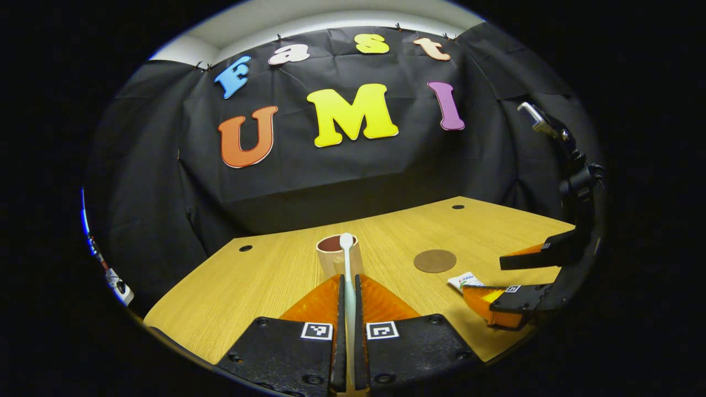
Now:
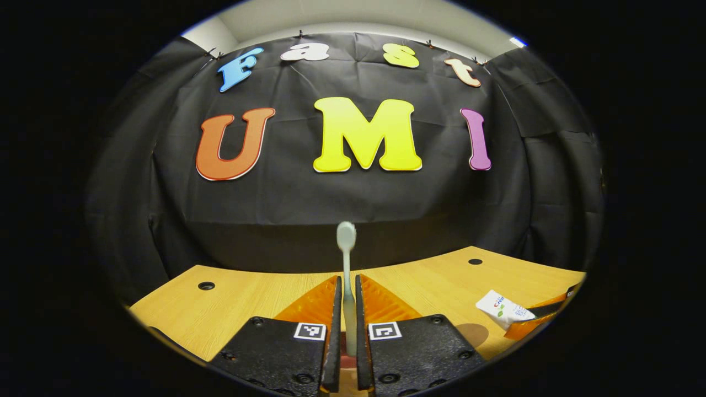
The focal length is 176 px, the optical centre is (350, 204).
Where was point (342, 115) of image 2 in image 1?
[330, 103]
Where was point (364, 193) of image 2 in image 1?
[355, 157]
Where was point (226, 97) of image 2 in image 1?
[232, 102]
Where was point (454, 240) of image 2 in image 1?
[437, 190]
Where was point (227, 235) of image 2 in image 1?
[258, 205]
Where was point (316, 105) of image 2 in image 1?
[308, 98]
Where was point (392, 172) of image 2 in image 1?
[375, 139]
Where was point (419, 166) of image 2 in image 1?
[396, 132]
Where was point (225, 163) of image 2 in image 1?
[247, 153]
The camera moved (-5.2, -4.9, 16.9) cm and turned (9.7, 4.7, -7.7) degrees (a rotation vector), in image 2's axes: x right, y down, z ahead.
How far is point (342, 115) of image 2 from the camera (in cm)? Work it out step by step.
Same point in image 1: (330, 103)
Lens distortion: too large to triangulate
Depth by eye: about 48.0 cm
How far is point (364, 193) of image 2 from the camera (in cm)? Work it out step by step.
Same point in image 1: (355, 157)
Lens distortion: too large to triangulate
Depth by eye: about 47.4 cm
